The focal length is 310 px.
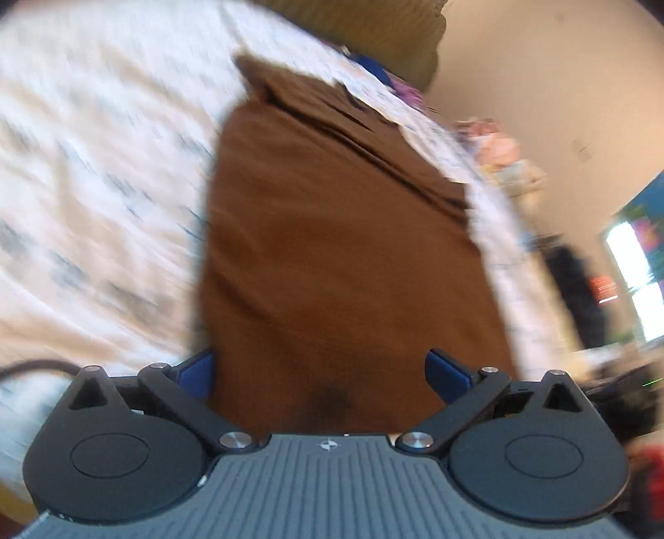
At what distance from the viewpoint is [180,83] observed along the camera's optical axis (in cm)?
22.5

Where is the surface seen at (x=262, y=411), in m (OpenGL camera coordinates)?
(-0.031, -0.064, -0.138)

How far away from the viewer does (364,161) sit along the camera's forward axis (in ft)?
1.199

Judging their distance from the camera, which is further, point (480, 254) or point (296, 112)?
point (480, 254)

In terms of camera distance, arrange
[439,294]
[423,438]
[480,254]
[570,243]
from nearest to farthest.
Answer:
[423,438]
[439,294]
[480,254]
[570,243]

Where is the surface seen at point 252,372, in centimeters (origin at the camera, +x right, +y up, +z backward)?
(-3.7, -4.6, -14.5)

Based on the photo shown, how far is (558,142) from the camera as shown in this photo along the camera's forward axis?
158.6cm

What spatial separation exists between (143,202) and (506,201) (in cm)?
104.6

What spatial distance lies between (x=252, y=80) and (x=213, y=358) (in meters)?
0.333

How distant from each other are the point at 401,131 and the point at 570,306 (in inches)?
35.51

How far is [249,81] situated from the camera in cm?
30.7

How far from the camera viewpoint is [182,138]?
0.637 ft

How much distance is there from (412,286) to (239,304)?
17.2 centimetres

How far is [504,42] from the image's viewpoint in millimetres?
1520

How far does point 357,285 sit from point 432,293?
0.352 feet

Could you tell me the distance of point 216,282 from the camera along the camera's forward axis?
6.31 inches

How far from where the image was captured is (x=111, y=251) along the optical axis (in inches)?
5.00

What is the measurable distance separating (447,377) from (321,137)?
29.7cm

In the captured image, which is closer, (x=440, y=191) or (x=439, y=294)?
(x=439, y=294)

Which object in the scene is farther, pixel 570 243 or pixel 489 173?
pixel 570 243

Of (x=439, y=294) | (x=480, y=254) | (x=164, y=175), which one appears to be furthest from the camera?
(x=480, y=254)

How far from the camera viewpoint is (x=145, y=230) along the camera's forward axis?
0.477 feet

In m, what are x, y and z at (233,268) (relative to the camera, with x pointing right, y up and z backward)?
(-0.053, 0.006, -0.171)
